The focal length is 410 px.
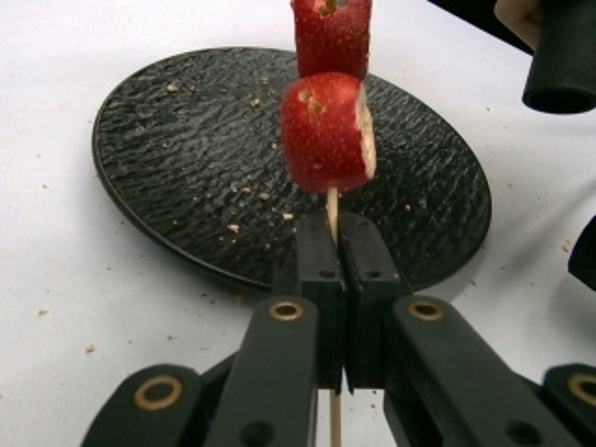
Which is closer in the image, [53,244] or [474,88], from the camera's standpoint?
[53,244]

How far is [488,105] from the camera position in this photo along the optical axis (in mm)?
353

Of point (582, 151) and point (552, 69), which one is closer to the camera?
point (552, 69)

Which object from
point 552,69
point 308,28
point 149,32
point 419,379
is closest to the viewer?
point 419,379

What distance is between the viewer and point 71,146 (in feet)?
0.688

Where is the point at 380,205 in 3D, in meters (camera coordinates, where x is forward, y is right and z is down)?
(0.211, 0.043, -0.009)

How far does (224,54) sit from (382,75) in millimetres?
149

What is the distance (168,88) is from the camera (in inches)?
9.15

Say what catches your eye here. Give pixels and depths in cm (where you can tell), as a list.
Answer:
- black plate (176, 148): 20.6 cm
- skewer (330, 202)

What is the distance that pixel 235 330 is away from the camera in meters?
0.156

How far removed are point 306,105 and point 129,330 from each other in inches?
4.27

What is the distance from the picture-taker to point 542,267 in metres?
0.219

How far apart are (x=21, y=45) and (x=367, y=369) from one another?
0.312 metres

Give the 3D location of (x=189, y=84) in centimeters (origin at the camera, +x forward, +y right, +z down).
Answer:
(24.4, -6.6, -8.4)

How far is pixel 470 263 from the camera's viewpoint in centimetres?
20.9

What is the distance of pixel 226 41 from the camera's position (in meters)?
0.332

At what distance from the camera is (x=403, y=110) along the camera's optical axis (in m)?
0.271

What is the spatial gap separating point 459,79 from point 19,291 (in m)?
0.379
